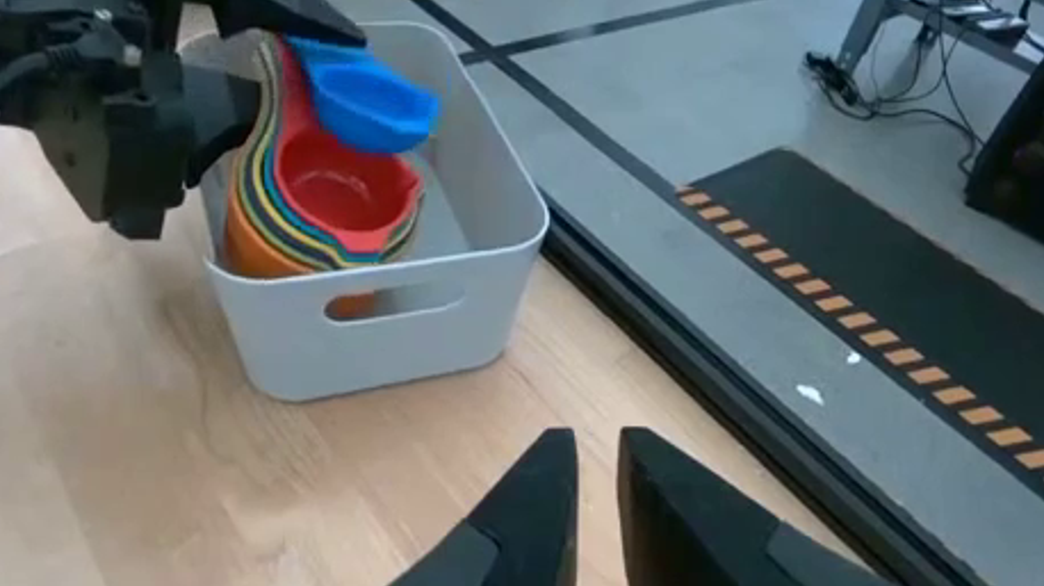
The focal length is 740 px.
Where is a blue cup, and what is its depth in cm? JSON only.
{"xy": [361, 101], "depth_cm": 31.0}
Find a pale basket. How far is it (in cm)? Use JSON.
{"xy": [472, 224], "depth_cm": 39.5}
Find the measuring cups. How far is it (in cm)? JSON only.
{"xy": [327, 204], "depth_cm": 31.7}
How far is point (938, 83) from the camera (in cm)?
239.7
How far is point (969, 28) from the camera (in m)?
2.191
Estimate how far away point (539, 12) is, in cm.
247.9
